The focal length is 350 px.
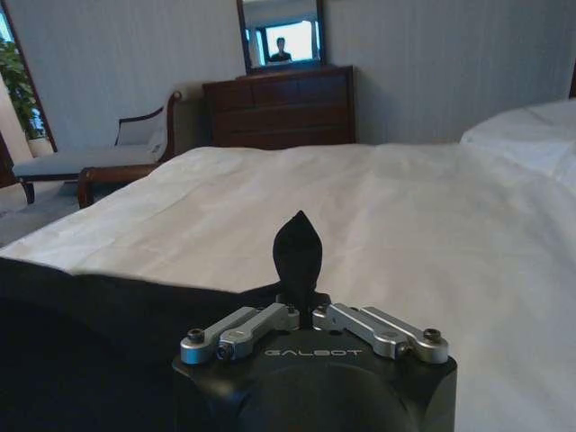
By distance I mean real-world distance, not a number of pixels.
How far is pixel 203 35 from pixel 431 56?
1.895 meters

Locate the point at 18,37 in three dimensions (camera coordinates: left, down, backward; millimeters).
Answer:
(2626, -1796, -3461)

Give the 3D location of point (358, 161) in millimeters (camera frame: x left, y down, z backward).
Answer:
(-204, -157, -965)

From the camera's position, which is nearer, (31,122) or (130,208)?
(130,208)

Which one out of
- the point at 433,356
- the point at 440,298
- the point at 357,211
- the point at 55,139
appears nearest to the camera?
the point at 433,356

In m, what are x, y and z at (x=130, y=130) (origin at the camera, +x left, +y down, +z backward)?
(1.484, -0.861, -3.400)

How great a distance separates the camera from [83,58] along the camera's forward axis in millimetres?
3388

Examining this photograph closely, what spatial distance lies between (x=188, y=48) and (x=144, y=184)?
8.537 feet

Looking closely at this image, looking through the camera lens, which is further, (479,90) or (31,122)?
(31,122)

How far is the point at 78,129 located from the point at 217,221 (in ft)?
12.453

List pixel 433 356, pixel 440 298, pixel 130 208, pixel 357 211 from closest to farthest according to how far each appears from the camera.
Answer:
pixel 433 356 < pixel 440 298 < pixel 357 211 < pixel 130 208

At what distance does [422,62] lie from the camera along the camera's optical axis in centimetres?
273.8

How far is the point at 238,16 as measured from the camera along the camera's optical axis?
2.865 meters

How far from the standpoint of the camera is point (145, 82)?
3.330m

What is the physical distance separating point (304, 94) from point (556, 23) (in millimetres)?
1824

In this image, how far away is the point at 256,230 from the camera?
590mm

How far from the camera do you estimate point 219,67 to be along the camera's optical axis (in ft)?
10.216

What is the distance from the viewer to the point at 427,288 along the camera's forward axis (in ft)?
1.265

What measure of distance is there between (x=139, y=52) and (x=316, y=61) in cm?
166.2

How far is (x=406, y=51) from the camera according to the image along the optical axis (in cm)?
273.7

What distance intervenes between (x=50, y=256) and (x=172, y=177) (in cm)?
44.8

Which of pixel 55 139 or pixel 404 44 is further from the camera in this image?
pixel 55 139

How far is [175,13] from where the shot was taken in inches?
119.12
